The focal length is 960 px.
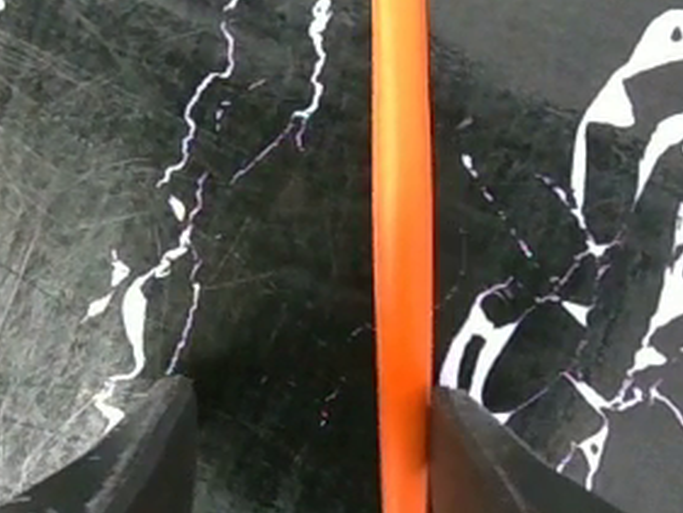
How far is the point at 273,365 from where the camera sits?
0.151 m

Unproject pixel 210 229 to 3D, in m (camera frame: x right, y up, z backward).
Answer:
(-0.020, 0.004, -0.148)

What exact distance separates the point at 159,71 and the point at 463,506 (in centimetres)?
7.9

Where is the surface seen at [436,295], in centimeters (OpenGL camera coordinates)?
(1.5, -0.6, -14.9)

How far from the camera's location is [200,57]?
144 millimetres

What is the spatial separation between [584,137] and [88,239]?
78 millimetres

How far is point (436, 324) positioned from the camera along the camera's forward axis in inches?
5.89

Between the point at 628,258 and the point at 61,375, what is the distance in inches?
3.58

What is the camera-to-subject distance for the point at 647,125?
14.6cm

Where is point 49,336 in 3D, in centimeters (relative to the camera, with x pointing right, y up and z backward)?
(-4.6, -1.3, -15.0)

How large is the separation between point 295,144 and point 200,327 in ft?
0.105

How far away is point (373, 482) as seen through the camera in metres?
0.153

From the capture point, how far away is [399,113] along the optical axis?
0.140m

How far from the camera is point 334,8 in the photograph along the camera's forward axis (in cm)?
14.3

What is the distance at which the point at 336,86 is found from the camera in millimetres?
145

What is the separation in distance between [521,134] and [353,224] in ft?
0.095

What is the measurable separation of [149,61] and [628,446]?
96 mm

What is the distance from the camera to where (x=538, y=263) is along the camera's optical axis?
0.149 meters
